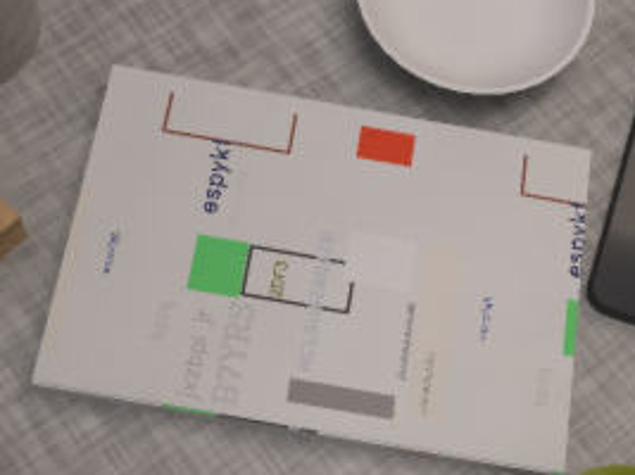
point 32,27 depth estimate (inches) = 23.3
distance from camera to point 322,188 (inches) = 22.8
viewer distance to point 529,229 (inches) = 22.8
